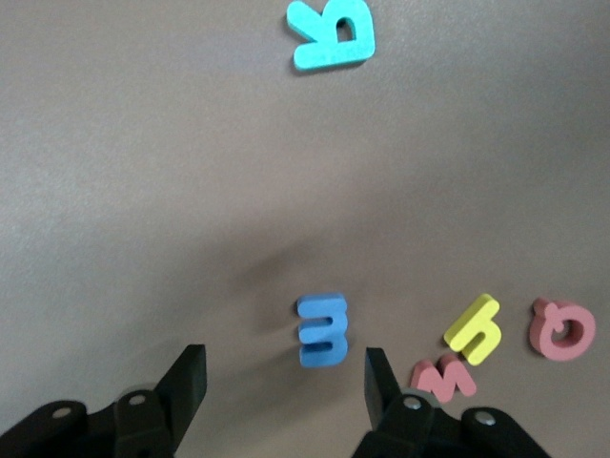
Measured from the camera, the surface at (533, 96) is 17.2 cm away.
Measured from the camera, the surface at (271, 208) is 17.2 cm away.
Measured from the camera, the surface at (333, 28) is 15.0 cm away.
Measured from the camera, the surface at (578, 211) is 18.9 cm away.
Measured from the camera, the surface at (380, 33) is 15.9 cm away.
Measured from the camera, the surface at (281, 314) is 18.6 cm away.
